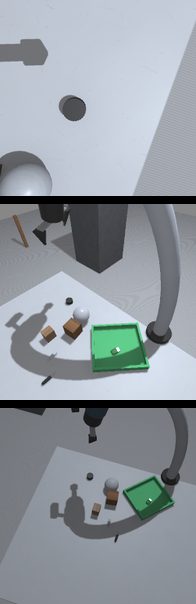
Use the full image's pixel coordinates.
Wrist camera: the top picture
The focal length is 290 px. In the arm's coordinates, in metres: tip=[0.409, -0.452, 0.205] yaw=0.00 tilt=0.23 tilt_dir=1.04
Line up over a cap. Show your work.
Cap: at (74, 109)
Where the gripper would land: (92, 100)
Gap right in the image ≈ -0.025 m
Gap up in the image ≈ -0.010 m
Image right, in the arm's axes = (cos(yaw), sin(yaw)) = (cos(0.00), sin(0.00)) = (1.000, 0.000)
Image up, in the arm's axes = (-sin(yaw), cos(yaw)) = (0.000, 1.000)
Move = gap right * image right + gap up * image up = -0.025 * (1.000, 0.000) + (-0.010) * (0.000, 1.000) = (-0.025, -0.010) m
Target = tip + move = (0.409, -0.452) + (-0.025, -0.010) = (0.384, -0.462) m
Length of the move = sqrt((-0.025)^2 + (-0.010)^2) = 0.027 m
Lined up to begin with (within 0.02 m)? 0.027 >= 0.02, so no
